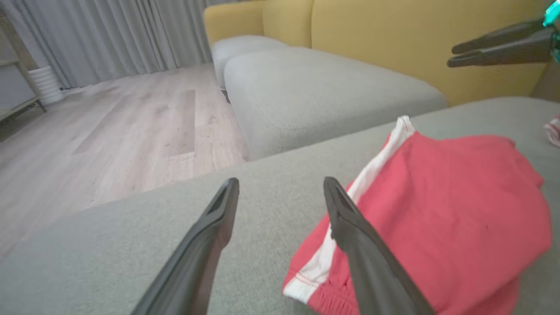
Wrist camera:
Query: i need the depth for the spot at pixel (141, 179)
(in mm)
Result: around 949 millimeters
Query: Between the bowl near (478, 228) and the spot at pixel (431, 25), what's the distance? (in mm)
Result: not in this picture
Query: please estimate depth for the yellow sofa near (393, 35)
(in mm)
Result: around 782 millimeters
